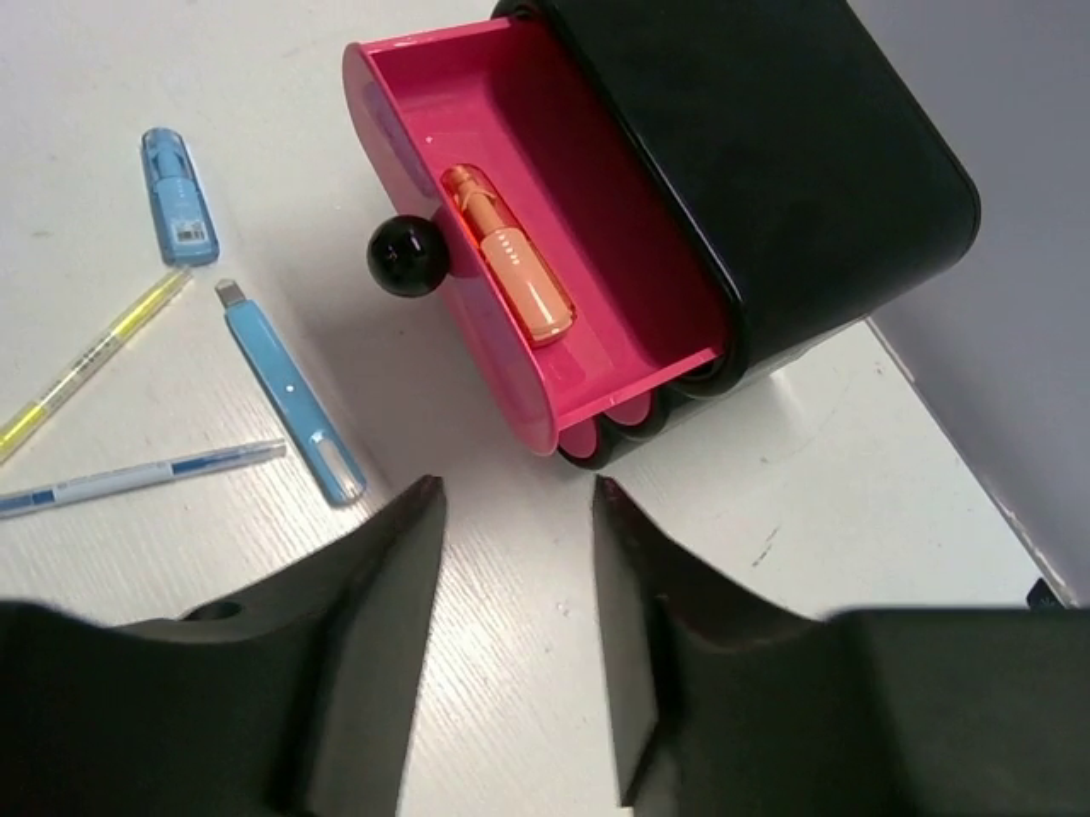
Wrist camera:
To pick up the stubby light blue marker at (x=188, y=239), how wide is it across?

2.7 centimeters

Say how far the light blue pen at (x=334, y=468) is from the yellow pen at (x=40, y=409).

13.7 centimeters

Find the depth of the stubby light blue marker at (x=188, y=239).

35.3 centimeters

